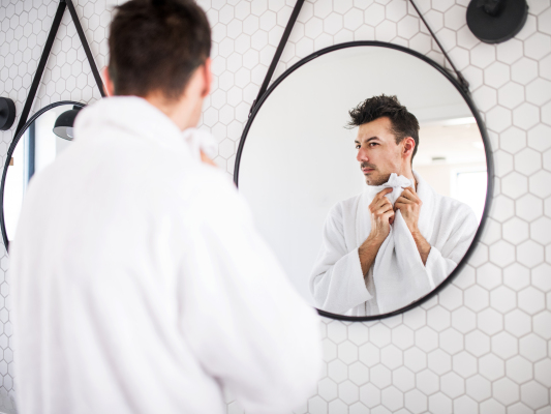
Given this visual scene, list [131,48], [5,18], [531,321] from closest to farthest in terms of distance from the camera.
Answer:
1. [131,48]
2. [531,321]
3. [5,18]

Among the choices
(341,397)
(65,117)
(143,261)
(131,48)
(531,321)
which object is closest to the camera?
(143,261)

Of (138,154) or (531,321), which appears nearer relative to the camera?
(138,154)

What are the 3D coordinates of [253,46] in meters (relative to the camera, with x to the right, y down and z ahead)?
(-0.07, -0.49, 1.34)

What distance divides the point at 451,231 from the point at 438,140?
213 millimetres

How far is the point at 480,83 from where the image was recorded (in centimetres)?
105

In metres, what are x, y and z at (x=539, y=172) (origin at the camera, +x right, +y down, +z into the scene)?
(0.58, -0.08, 0.98)

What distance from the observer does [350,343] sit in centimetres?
117

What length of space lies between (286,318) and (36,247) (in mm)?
312

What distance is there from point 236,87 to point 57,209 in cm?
93

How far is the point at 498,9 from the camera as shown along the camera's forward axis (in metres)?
0.99

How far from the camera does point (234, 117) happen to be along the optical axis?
136 cm

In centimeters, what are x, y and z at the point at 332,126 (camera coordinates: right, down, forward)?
(15, -21, 118)

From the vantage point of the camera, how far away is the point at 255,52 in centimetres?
133

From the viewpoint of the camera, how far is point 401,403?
1.10 meters

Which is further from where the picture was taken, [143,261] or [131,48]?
[131,48]

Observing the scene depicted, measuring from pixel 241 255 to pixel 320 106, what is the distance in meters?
0.79

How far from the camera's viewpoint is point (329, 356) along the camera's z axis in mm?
1204

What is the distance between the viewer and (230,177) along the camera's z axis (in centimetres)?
135

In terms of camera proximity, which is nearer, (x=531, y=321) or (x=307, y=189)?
(x=531, y=321)

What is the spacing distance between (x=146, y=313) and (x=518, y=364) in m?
0.88

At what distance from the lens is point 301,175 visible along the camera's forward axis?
121cm

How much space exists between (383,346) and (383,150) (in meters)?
0.49
